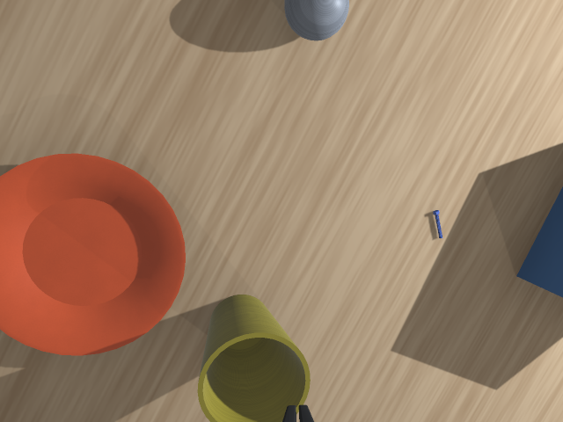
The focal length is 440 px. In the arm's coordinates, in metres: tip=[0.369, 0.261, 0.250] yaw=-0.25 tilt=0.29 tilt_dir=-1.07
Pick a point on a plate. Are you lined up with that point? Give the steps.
Plate: pixel (84, 254)
Spot straight below the gripper: (241, 257)
Gap right in the image ≈ -0.109 m
Gap up in the image ≈ 0.015 m
Image right, in the arm's axes = (cos(yaw), sin(yaw)) = (cos(-0.25), sin(-0.25)) = (0.969, -0.247)
Image up, in the arm's axes = (-sin(yaw), cos(yaw)) = (0.247, 0.969)
Move = gap right × image right + gap up × image up = -0.109 × (0.969, -0.247) + 0.015 × (0.247, 0.969) = (-0.102, 0.041) m
Goal = tip + move = (0.369, 0.261) + (-0.102, 0.041) = (0.267, 0.302) m
Length of the move = √((-0.102)² + 0.041²) = 0.110 m
Lined up (within 0.02 m)? 0.110 ≥ 0.02, so no
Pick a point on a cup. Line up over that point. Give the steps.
Cup: pixel (250, 365)
Spot straight below the gripper: (241, 257)
Gap right in the image ≈ -0.002 m
Gap up in the image ≈ -0.075 m
Image right, in the arm's axes = (cos(yaw), sin(yaw)) = (cos(-0.25), sin(-0.25)) = (0.969, -0.247)
Image up, in the arm's axes = (-sin(yaw), cos(yaw)) = (0.247, 0.969)
Move = gap right × image right + gap up × image up = -0.002 × (0.969, -0.247) + (-0.075) × (0.247, 0.969) = (-0.020, -0.072) m
Goal = tip + move = (0.369, 0.261) + (-0.020, -0.072) = (0.349, 0.189) m
Length of the move = √((-0.020)² + (-0.072)²) = 0.075 m
Already lined up (within 0.02 m)? 0.075 ≥ 0.02, so no
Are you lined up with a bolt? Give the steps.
Bolt: pixel (438, 224)
Spot straight below the gripper: (241, 257)
Gap right in the image ≈ 0.161 m
Gap up in the image ≈ 0.012 m
Image right, in the arm's axes = (cos(yaw), sin(yaw)) = (cos(-0.25), sin(-0.25)) = (0.969, -0.247)
Image up, in the arm's axes = (-sin(yaw), cos(yaw)) = (0.247, 0.969)
Move = gap right × image right + gap up × image up = 0.161 × (0.969, -0.247) + 0.012 × (0.247, 0.969) = (0.159, -0.028) m
Goal = tip + move = (0.369, 0.261) + (0.159, -0.028) = (0.528, 0.233) m
Length of the move = √(0.159² + (-0.028)²) = 0.161 m
Lined up (within 0.02 m)? 0.161 ≥ 0.02, so no
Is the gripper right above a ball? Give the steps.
Ball: pixel (316, 17)
Spot straight below the gripper: (241, 257)
Gap right in the image ≈ 0.054 m
Gap up in the image ≈ 0.164 m
Image right, in the arm's axes = (cos(yaw), sin(yaw)) = (cos(-0.25), sin(-0.25)) = (0.969, -0.247)
Image up, in the arm's axes = (-sin(yaw), cos(yaw)) = (0.247, 0.969)
Move = gap right × image right + gap up × image up = 0.054 × (0.969, -0.247) + 0.164 × (0.247, 0.969) = (0.093, 0.146) m
Goal = tip + move = (0.369, 0.261) + (0.093, 0.146) = (0.462, 0.407) m
Length of the move = √(0.093² + 0.146²) = 0.173 m
Lined up (within 0.02 m)? 0.173 ≥ 0.02, so no
